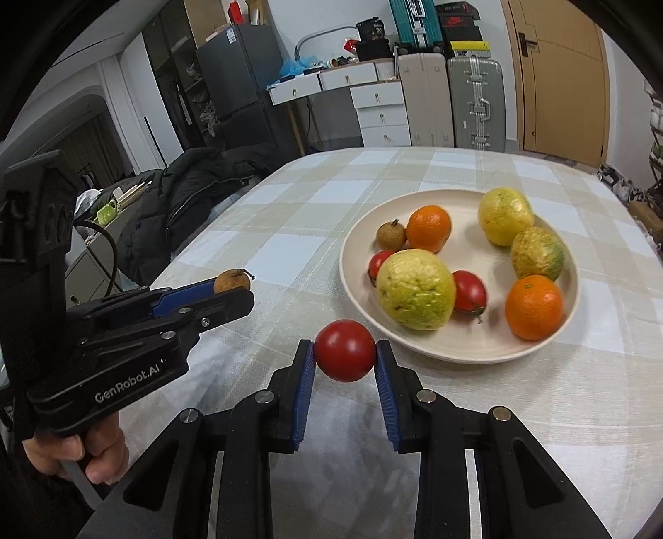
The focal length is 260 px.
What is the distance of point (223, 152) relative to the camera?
2.495 ft

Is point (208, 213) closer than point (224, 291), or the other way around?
point (224, 291)

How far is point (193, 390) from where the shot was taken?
0.173m

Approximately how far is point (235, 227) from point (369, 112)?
164.3 cm

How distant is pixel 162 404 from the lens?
0.167 meters

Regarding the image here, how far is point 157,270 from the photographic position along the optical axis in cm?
57.8

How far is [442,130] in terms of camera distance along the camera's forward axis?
1.389m

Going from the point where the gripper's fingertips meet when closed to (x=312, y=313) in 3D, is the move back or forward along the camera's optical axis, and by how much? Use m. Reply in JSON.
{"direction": "forward", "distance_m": 0.082}

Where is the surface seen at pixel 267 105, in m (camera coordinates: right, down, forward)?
(-0.613, -1.472, 1.623)

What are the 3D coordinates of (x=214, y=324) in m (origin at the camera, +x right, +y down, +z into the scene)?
(-0.067, 0.019, 0.119)

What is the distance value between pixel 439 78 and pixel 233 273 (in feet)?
5.719

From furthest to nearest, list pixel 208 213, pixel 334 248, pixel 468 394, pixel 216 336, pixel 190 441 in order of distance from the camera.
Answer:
pixel 208 213, pixel 334 248, pixel 216 336, pixel 468 394, pixel 190 441

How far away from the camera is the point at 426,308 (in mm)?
140

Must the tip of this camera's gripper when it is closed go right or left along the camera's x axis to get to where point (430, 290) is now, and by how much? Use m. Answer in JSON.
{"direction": "right", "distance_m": 0.048}

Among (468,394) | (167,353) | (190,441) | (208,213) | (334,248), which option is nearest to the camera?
(190,441)

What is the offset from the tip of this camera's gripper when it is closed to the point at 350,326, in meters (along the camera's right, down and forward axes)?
(0.002, -0.018, -0.010)

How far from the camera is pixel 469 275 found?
0.523ft

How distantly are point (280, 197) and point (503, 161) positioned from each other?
0.403m

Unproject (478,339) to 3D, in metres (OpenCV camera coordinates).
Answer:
(0.091, 0.035, 0.151)

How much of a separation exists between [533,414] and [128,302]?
256mm

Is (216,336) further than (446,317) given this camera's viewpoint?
Yes

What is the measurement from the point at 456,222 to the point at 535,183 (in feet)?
0.680

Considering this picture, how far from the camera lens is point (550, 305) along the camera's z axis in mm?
116

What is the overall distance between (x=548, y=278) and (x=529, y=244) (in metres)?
0.028

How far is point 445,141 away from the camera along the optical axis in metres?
1.438

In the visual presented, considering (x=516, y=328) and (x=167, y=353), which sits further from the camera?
(x=516, y=328)

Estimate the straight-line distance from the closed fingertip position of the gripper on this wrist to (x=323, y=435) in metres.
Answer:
0.055
